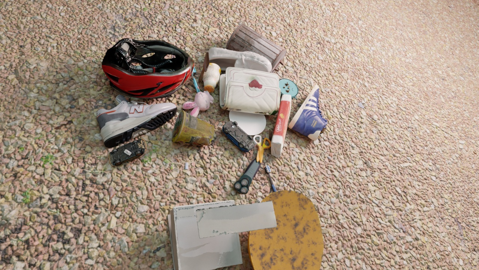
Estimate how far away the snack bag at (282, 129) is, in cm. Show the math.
Edges: (288, 94), (274, 156)
Real size across the view ≈ 21.8 cm
Size in pixels = sqrt((288 - 274)^2 + (156 - 94)^2) = 64 px
Focal length ≈ 340 px
Depth = focal length * real size / size in pixels = 340 * 21.8 / 64 = 115.8 cm
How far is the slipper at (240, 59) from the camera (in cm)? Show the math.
Edges: (208, 57), (272, 65)
Real size across the view ≈ 22.9 cm
Size in pixels = sqrt((272 - 208)^2 + (65 - 57)^2) = 64 px
Depth = focal length * real size / size in pixels = 340 * 22.9 / 64 = 121.7 cm
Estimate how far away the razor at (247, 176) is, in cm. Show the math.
Edges: (260, 163), (238, 191)
Real size across the view ≈ 11.2 cm
Size in pixels = sqrt((260 - 238)^2 + (191 - 163)^2) = 36 px
Depth = focal length * real size / size in pixels = 340 * 11.2 / 36 = 105.8 cm
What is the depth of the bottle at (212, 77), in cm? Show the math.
Edges: (216, 63), (206, 90)
Real size across the view ≈ 10.0 cm
Size in pixels = sqrt((216 - 206)^2 + (90 - 63)^2) = 29 px
Depth = focal length * real size / size in pixels = 340 * 10.0 / 29 = 117.2 cm
